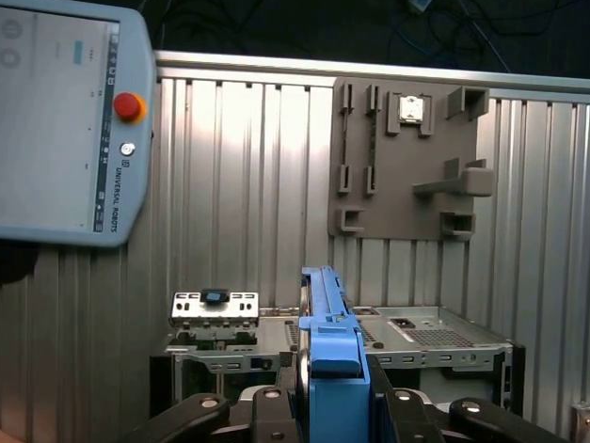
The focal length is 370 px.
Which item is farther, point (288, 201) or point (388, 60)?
point (388, 60)

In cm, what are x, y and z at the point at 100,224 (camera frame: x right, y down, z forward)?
(-24.2, 0.4, 46.0)

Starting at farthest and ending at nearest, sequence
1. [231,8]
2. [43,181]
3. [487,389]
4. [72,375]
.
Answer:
1. [231,8]
2. [72,375]
3. [43,181]
4. [487,389]

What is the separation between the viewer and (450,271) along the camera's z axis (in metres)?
0.534

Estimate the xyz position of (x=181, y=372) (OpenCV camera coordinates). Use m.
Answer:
(-0.104, 0.139, 0.338)

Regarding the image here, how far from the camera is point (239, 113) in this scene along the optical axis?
50.3 cm

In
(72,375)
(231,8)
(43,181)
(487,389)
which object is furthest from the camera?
(231,8)

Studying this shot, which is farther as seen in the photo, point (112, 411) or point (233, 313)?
point (112, 411)

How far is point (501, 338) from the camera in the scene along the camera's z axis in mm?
387

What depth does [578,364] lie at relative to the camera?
0.555m

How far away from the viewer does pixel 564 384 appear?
554 millimetres

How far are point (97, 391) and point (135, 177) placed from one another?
0.295 meters

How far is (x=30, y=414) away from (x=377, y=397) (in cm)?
56.9

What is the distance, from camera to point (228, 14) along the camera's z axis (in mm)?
1304

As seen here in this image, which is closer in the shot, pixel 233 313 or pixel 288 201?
pixel 233 313

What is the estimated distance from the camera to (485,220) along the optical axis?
1.762 ft

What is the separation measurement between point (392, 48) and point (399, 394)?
1.466 m

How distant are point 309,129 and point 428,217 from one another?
8.18 inches

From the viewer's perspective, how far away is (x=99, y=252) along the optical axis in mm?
490

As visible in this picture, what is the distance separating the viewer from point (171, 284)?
1.642 feet

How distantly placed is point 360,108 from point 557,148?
11.98 inches

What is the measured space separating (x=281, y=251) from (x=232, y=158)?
0.143 m

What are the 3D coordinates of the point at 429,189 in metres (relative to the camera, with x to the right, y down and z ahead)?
(0.171, -0.041, 0.471)
